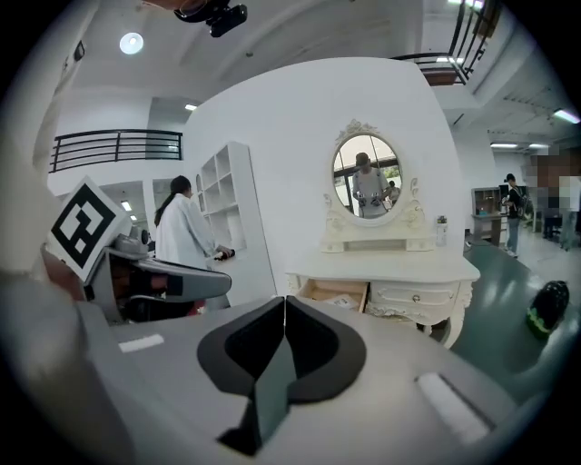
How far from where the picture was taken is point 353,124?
712 millimetres

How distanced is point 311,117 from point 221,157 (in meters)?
1.043

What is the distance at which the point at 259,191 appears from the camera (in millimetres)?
1385

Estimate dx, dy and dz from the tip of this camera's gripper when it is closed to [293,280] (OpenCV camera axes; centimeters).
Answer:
(3.5, 24.4, 68.3)

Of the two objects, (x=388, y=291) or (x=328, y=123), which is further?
(x=328, y=123)

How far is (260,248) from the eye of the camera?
4.654ft

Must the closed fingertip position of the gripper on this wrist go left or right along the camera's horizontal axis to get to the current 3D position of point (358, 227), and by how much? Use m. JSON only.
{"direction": "right", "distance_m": 0.476}

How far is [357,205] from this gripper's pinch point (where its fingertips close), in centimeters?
91.1

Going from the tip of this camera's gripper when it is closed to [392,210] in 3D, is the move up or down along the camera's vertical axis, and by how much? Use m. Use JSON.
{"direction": "up", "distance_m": 0.177}

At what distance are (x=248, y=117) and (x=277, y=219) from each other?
3.984 ft

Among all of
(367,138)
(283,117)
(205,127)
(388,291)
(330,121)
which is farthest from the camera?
(205,127)

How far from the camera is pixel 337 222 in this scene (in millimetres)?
952

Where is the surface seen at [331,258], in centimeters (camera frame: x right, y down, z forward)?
(26.5, 17.4, 81.9)

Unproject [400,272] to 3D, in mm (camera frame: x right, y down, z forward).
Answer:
(478, 179, 479)

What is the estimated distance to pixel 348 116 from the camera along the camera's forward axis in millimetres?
730

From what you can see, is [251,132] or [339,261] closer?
[339,261]

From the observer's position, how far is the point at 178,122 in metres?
2.338

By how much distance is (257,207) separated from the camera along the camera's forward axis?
4.647 feet

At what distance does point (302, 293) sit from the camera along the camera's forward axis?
25.94 inches

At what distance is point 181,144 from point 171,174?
1.019 metres

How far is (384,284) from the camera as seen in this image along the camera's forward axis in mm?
499

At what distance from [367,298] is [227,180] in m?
1.542

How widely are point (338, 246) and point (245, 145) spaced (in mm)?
1371

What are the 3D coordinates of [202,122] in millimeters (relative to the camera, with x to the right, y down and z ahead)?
(-1606, -2021, 1916)

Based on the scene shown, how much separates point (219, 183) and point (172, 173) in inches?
95.84

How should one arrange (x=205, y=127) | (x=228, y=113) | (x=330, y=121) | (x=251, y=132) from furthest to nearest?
(x=205, y=127)
(x=228, y=113)
(x=251, y=132)
(x=330, y=121)
